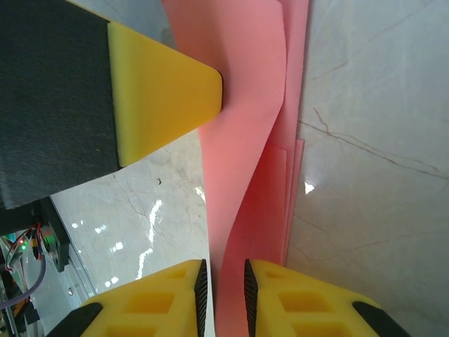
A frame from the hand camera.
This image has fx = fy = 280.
Input: Tell me the along-axis distance from the gripper's tips to the pink sheet near (250, 38). Give it in cm.
Output: 2.2 cm
Input: In the wrist-mounted camera's frame, is an up or a down shift needed to point at the pink sheet near (250, 38)?
Output: up
